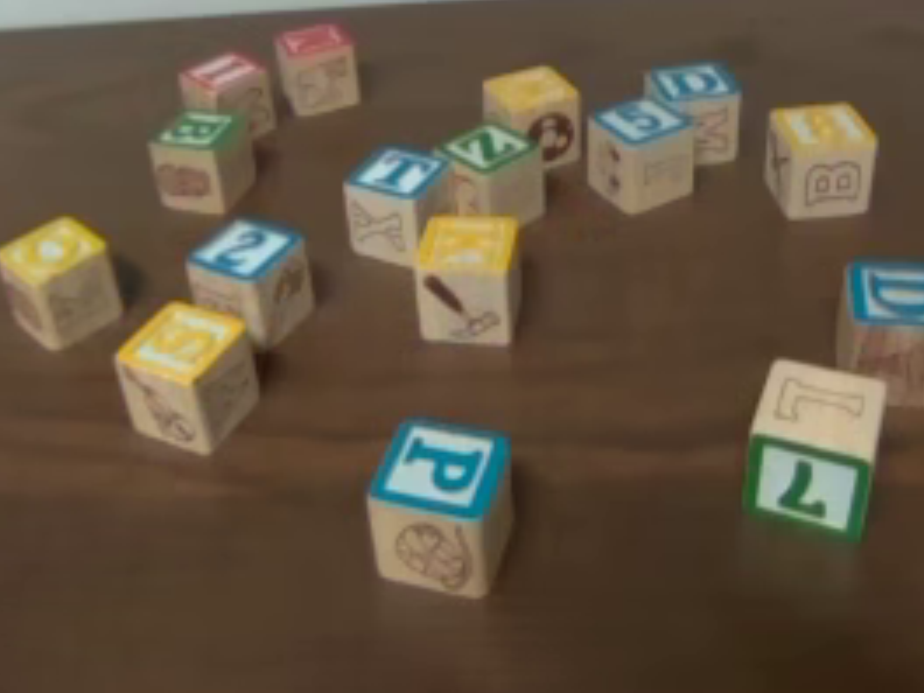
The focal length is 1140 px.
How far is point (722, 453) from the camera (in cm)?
32.5
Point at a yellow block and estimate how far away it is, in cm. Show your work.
Location: (176, 344)
Edges: (150, 374), (212, 312)
Apparent span = sqrt((212 - 150)**2 + (374 - 312)**2) = 88 px
Physical span ~ 2.7 cm
Depth = focal length * physical span / apparent span = 1140 * 2.7 / 88 = 35.0 cm
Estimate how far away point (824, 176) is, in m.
0.409
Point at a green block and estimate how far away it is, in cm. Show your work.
Location: (806, 491)
Edges: (747, 471), (865, 501)
Apparent span = sqrt((865 - 747)**2 + (501 - 471)**2) = 122 px
Physical span ~ 3.0 cm
Depth = focal length * physical span / apparent span = 1140 * 3.0 / 122 = 28.0 cm
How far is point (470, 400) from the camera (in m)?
0.353
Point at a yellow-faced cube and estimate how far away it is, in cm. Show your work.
Location: (824, 141)
Edges: (822, 106), (822, 215)
Apparent span = 215 - 106 = 109 px
Physical span ~ 4.0 cm
Depth = focal length * physical span / apparent span = 1140 * 4.0 / 109 = 41.8 cm
